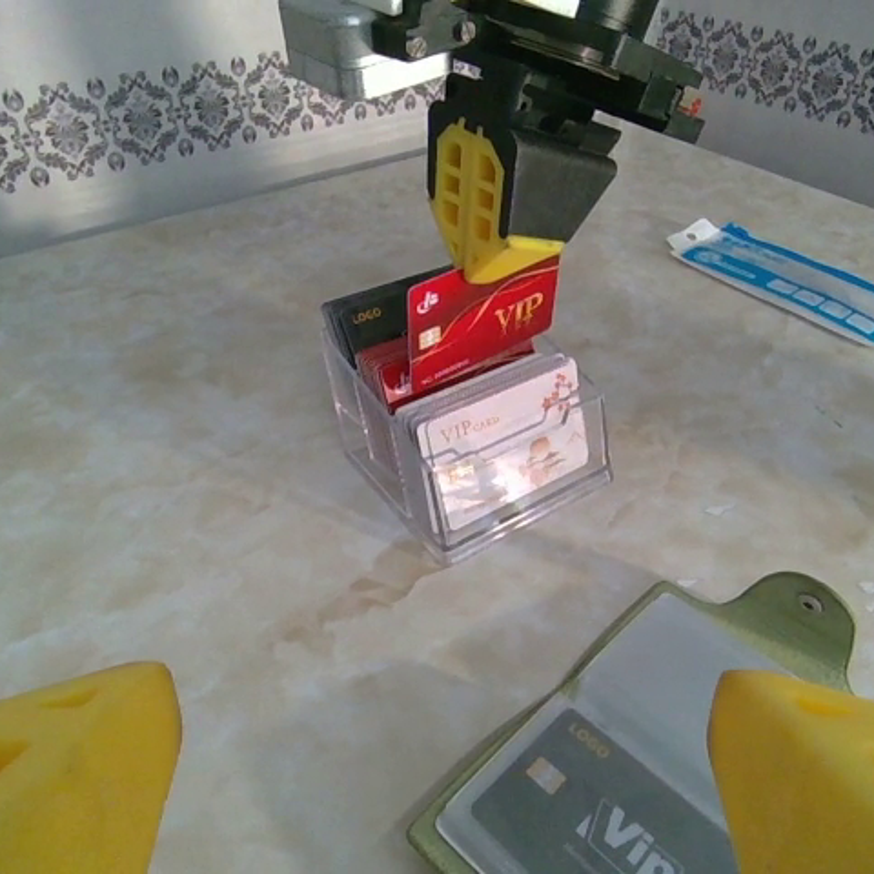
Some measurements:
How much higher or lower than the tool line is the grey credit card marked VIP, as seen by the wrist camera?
down 0.132m
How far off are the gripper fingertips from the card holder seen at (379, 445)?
0.254m
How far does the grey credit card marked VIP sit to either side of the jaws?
right 0.043m
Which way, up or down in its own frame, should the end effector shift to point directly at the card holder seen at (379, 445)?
down
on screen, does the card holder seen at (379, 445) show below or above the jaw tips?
above
